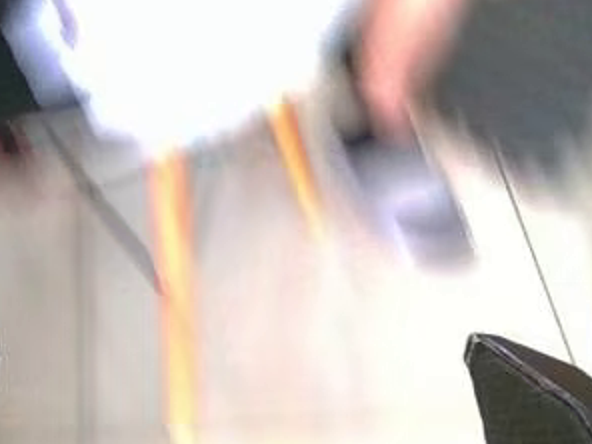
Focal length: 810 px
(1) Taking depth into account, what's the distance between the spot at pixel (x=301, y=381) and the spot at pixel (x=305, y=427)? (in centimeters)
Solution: Roughly 5.0 cm.
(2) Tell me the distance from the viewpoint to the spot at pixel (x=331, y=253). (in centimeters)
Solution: Roughly 95.6 cm.
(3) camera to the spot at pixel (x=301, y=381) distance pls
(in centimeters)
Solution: Roughly 87.1 cm.
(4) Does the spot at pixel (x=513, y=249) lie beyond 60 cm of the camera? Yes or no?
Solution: Yes.
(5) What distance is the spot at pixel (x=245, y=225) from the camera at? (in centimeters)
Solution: Roughly 95.5 cm.
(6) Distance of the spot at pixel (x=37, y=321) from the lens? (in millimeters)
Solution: Roughly 855 mm.
